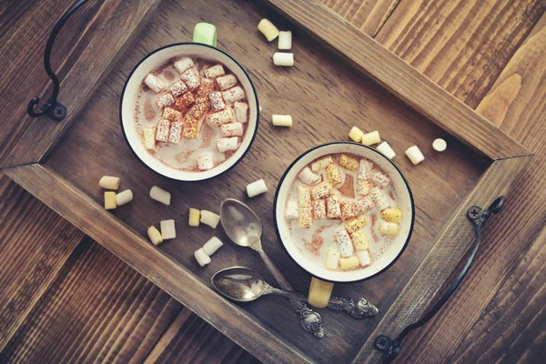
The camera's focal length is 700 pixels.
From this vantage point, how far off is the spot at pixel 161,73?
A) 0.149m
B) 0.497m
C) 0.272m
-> B
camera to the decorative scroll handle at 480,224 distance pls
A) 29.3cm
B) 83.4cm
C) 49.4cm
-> C
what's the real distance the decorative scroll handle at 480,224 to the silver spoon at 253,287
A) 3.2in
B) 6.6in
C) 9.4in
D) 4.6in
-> B
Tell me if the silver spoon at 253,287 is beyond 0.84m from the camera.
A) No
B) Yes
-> A
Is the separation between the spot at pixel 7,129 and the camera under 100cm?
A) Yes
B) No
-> A
